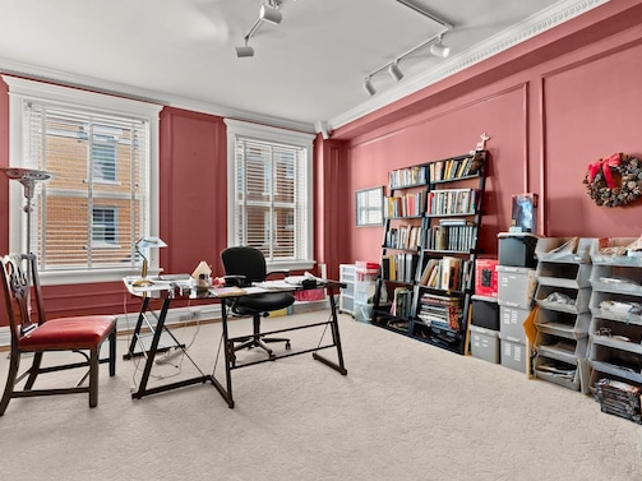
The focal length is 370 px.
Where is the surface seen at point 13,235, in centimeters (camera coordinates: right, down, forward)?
(-319, -6, 407)

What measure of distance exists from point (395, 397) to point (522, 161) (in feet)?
8.21

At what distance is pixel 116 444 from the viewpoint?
212 centimetres

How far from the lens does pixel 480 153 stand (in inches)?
146

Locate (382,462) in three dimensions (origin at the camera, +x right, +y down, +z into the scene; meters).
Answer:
(0.32, 1.12, 1.87)

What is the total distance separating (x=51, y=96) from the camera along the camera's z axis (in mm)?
4216

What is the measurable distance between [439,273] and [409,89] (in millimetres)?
2191

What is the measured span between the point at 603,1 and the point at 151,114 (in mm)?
4684

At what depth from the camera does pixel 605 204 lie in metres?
2.79

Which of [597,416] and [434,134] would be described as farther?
[434,134]

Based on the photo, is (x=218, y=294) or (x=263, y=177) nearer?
(x=218, y=294)

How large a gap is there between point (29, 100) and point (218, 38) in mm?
2331

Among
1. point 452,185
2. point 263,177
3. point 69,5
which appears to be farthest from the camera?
point 263,177

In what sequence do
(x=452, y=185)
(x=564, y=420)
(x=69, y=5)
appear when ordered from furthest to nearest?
(x=452, y=185) → (x=69, y=5) → (x=564, y=420)

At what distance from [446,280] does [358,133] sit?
111 inches

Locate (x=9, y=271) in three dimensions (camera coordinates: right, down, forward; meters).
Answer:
(-2.10, 0.21, 2.65)

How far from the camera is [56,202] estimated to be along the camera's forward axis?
14.3 ft

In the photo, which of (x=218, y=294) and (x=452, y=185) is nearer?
(x=218, y=294)

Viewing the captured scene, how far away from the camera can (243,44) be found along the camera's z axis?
11.5 ft

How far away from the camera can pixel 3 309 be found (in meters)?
4.04

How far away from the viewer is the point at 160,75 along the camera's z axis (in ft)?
13.8

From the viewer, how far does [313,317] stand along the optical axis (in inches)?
205

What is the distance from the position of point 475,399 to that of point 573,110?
8.32ft
